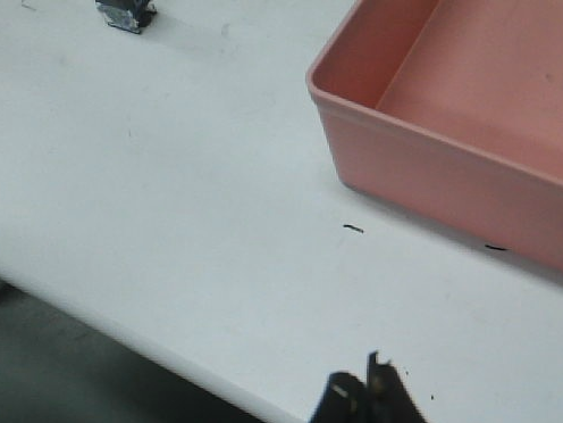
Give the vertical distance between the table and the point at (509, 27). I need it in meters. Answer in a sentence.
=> Its height is 0.000 m.
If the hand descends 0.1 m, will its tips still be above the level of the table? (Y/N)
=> Y
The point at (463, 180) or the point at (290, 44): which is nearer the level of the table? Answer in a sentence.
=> It's the point at (290, 44).
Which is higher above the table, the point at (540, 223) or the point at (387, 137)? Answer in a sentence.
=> The point at (387, 137) is higher.
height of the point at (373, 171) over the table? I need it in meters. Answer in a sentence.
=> Its height is 0.036 m.
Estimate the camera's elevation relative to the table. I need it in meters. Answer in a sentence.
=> It's 0.343 m up.
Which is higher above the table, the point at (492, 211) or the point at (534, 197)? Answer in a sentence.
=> It's the point at (534, 197).
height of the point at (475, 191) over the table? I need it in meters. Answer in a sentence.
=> It's 0.062 m up.
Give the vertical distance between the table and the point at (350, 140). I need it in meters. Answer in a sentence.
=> Its height is 0.064 m.
